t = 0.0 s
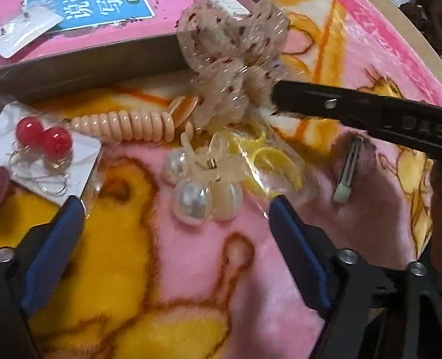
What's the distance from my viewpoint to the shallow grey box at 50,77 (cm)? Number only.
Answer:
13
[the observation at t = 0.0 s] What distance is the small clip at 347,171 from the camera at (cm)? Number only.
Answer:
17
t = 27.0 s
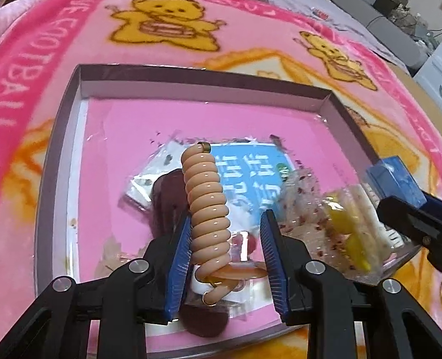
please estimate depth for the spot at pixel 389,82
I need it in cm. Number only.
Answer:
56
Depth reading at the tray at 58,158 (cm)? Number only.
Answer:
16
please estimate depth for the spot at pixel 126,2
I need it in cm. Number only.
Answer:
36
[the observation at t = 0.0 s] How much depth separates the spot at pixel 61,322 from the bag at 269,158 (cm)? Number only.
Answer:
6
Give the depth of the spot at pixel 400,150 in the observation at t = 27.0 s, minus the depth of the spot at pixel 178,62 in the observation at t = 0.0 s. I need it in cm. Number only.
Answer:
17
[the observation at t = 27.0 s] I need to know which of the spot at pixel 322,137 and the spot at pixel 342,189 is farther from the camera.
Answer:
spot at pixel 322,137
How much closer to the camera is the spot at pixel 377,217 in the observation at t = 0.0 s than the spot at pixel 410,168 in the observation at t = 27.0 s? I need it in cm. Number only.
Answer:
15
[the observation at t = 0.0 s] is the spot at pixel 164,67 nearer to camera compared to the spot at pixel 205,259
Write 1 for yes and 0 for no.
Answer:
0
